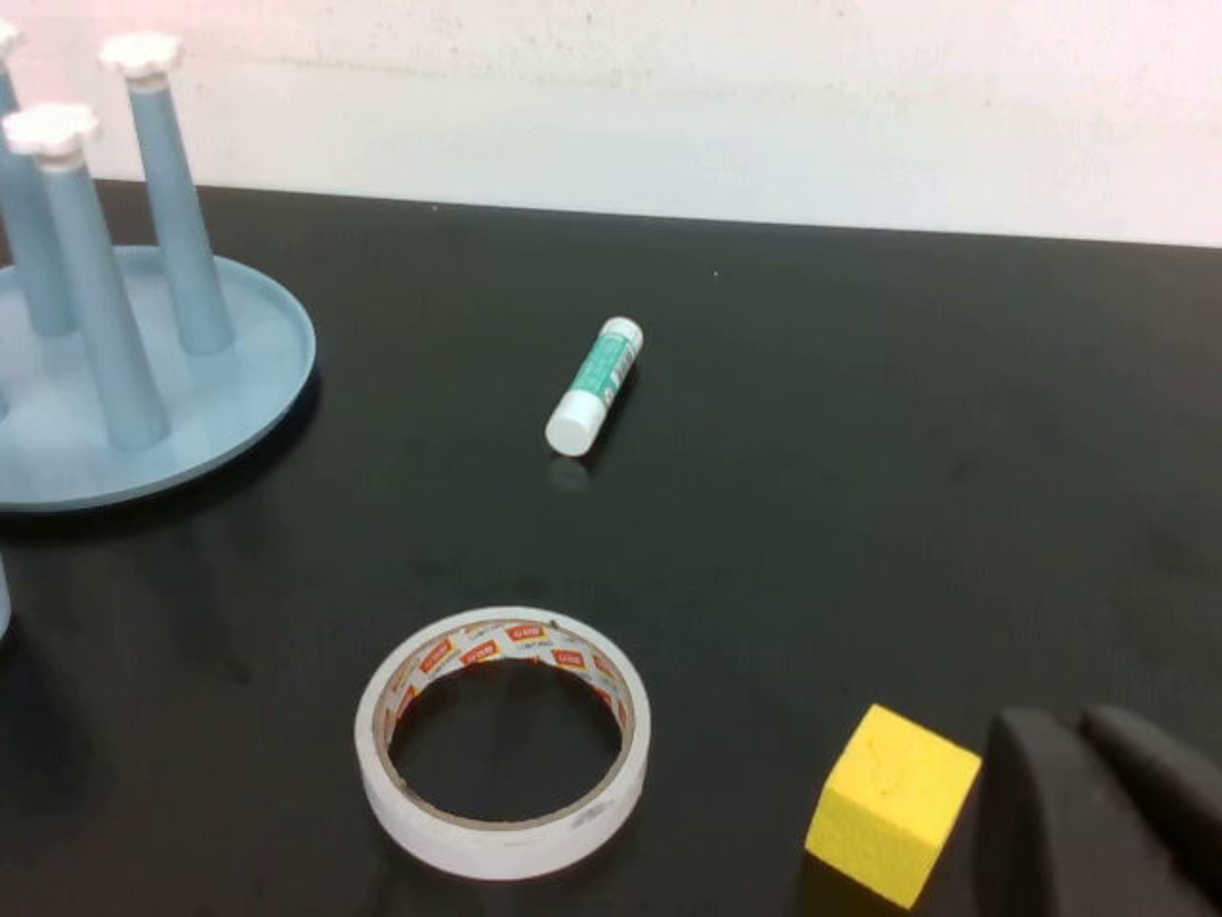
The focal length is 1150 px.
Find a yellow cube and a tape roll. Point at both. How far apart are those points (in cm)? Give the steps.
Yellow cube: pixel (898, 788), depth ≈ 33.9 cm
Tape roll: pixel (468, 849), depth ≈ 34.8 cm
Difference across the image ≈ 12.8 cm
Depth difference = 34.8 - 33.9 = 0.9 cm
Distance = sqrt(difference across the image^2 + depth difference^2) = sqrt(12.8^2 + 0.9^2) = 12.8 cm
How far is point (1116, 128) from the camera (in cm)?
66.6
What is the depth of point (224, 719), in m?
0.397
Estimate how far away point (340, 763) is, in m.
0.385
